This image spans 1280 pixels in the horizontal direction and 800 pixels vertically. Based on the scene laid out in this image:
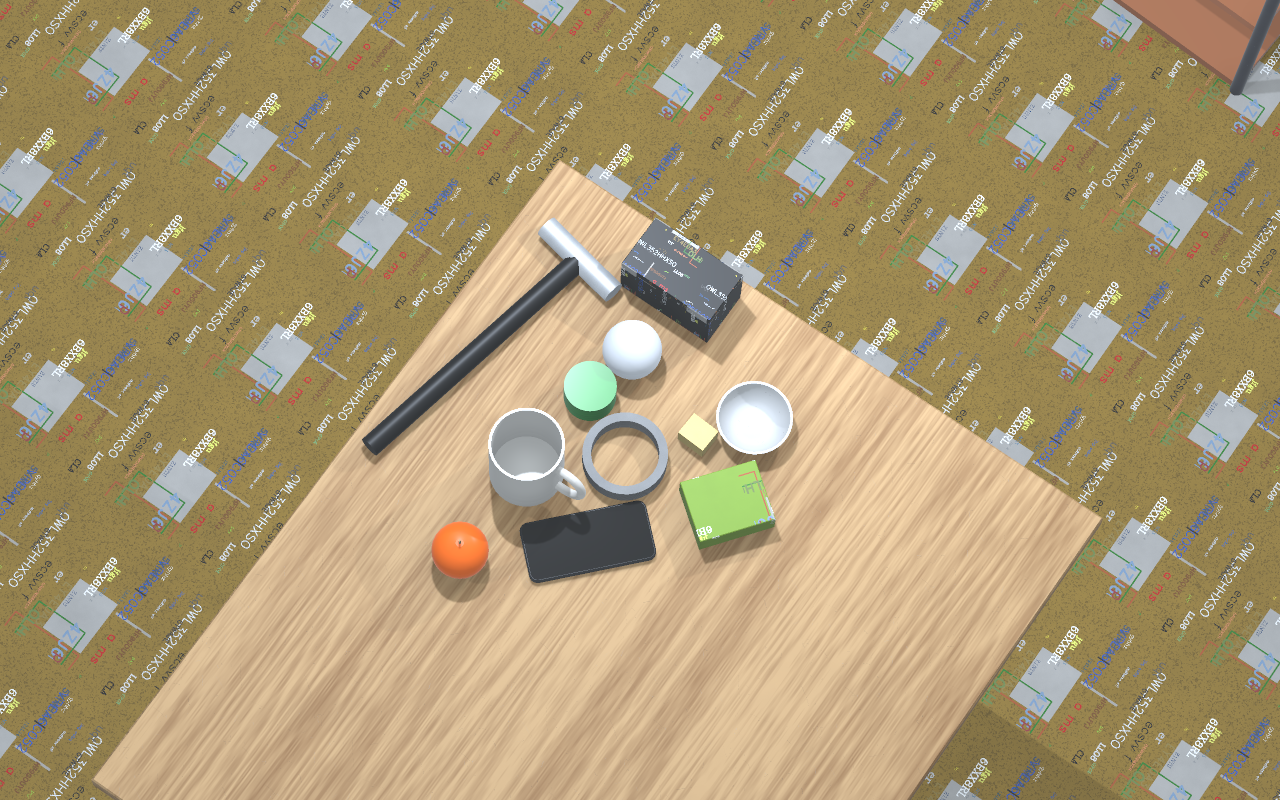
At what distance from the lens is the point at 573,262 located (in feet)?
15.938

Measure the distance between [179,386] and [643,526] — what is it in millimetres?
1007

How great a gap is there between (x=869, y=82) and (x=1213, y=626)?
85.9 cm

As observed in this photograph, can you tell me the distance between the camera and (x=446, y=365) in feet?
15.816

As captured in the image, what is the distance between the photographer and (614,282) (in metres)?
4.852

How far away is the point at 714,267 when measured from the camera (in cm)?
480.7

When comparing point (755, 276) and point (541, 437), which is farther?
point (755, 276)

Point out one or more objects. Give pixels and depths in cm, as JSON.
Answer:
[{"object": "cylinder", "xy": [590, 390], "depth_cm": 480.1}, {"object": "bowl", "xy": [754, 417], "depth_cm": 482.9}]

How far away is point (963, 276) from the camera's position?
222.47 inches

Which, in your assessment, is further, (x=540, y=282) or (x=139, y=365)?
(x=139, y=365)

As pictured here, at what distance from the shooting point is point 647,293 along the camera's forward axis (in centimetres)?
484.1

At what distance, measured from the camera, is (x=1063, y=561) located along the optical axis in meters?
4.791

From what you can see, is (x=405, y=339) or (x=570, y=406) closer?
(x=570, y=406)

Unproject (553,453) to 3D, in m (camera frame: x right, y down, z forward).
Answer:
(-0.097, 0.060, 4.810)

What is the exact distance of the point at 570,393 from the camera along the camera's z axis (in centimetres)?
479.9

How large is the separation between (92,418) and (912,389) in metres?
1.062

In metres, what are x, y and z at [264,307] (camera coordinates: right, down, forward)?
(-0.489, -0.120, 5.613)

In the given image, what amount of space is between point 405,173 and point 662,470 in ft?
3.351
